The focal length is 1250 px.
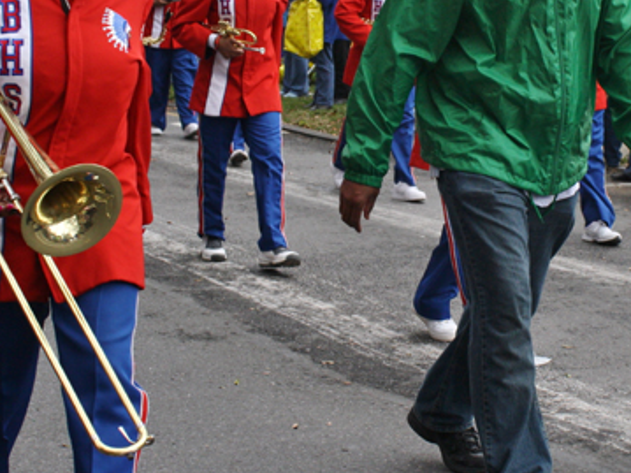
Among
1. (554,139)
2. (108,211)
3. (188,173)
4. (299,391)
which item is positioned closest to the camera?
(108,211)

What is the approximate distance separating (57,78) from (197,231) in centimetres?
513

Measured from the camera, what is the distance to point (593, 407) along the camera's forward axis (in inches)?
193

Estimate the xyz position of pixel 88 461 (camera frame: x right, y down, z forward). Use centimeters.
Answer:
(-53, 52, 304)

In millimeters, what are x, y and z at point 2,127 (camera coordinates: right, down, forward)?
(-778, -275, 3212)

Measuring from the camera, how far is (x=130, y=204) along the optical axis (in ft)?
10.7

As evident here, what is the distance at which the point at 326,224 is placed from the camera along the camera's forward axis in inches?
345

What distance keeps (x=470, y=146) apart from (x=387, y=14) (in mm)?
459

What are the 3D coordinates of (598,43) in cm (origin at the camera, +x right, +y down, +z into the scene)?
(86, -59, 372)

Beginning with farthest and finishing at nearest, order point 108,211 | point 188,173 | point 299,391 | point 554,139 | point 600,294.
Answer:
point 188,173 > point 600,294 > point 299,391 > point 554,139 > point 108,211

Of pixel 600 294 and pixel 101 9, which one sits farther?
pixel 600 294

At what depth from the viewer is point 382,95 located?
11.7ft

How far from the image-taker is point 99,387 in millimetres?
3073

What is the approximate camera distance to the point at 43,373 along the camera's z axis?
5.35 m

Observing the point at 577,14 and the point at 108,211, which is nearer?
the point at 108,211

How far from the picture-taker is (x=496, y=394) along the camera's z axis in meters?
3.52

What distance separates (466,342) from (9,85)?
165cm

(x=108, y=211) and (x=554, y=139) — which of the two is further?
(x=554, y=139)

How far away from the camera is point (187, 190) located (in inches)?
397

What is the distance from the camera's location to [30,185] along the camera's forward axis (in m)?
3.17

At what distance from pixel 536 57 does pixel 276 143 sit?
412cm

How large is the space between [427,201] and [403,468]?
5.48 meters

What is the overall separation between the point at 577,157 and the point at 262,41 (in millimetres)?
4277
